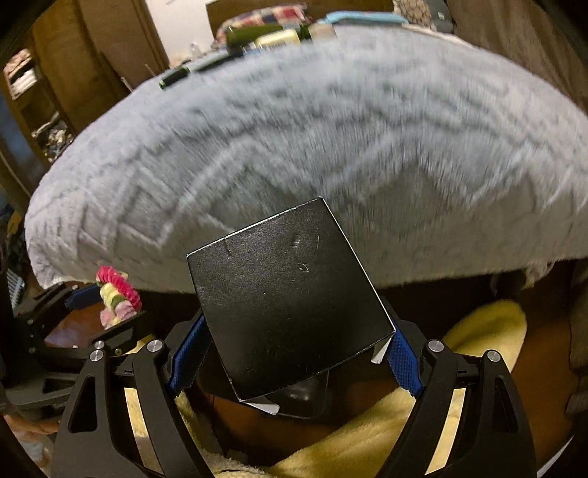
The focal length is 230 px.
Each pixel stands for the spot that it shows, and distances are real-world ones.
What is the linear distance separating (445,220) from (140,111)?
320mm

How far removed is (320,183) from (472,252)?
0.443ft

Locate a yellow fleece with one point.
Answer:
(368,441)

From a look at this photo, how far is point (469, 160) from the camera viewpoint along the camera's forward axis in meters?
0.097

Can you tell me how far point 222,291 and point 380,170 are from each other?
99mm

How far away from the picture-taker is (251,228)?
3.93 inches

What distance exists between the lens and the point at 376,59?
0.115 m

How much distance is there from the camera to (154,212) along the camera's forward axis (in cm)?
15.0

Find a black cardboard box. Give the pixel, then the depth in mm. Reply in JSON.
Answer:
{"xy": [289, 302], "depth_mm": 86}

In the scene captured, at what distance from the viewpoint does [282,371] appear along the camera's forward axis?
75 millimetres

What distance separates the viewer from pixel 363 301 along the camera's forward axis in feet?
0.280

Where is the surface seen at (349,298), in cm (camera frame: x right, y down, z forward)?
(2.2, 2.2, 8.6)

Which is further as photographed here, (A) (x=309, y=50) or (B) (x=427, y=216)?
(A) (x=309, y=50)

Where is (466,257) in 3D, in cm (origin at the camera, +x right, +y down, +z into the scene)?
(14.2, 1.3, 14.6)

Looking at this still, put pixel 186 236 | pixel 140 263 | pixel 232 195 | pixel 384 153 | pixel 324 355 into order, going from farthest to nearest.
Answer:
pixel 140 263
pixel 186 236
pixel 232 195
pixel 384 153
pixel 324 355

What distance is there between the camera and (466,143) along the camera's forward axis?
0.095 metres

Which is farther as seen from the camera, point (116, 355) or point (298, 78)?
point (298, 78)

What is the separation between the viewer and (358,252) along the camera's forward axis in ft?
0.495
